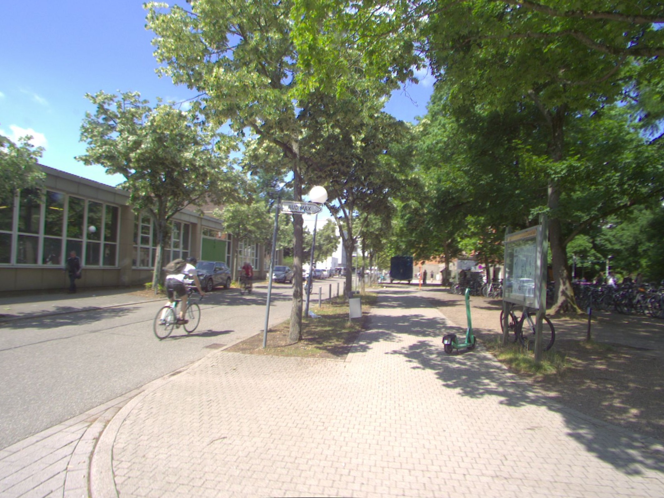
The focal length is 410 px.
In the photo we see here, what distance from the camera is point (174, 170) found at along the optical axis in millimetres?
16151

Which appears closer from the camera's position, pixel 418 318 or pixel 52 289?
pixel 418 318

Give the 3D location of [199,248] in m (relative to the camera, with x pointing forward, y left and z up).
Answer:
(28.54, 9.42, 0.00)

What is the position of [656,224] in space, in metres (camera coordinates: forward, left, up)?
(28.65, -21.83, 1.55)

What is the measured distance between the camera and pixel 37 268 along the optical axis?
1557cm

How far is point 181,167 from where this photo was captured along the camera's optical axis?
14.3m

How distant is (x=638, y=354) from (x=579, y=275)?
4466cm

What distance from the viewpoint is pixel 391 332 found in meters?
9.91

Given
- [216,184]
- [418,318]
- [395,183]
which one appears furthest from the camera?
[216,184]

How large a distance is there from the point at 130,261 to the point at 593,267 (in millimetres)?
39668

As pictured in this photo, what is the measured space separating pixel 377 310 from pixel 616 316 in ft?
29.3

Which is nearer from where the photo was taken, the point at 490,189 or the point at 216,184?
the point at 490,189

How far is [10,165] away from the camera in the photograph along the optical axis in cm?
966

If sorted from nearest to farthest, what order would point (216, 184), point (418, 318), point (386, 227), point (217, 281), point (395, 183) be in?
point (418, 318) → point (395, 183) → point (216, 184) → point (386, 227) → point (217, 281)

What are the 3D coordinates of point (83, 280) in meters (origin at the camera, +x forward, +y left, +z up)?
(17.98, 11.35, -1.37)

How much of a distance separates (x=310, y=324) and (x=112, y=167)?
31.1 ft

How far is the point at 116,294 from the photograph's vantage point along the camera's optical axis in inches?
666

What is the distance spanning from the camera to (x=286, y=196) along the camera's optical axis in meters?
70.3

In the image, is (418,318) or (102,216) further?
(102,216)

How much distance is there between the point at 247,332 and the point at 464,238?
39.2 meters

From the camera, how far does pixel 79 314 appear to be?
11525 mm

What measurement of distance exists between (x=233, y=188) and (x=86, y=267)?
8.15 meters

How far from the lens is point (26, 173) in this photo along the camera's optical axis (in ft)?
35.1
